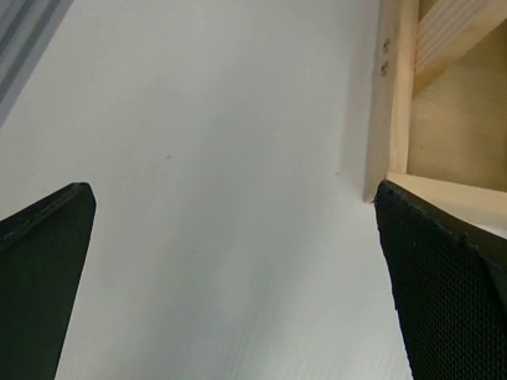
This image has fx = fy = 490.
Question: Give the along-axis distance from the fingertip plane to the wooden rack at 391,107. Measure in inches.
Answer: 6.7 inches

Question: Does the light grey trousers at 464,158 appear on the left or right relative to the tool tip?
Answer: no light grey trousers in this image

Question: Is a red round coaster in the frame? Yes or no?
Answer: no

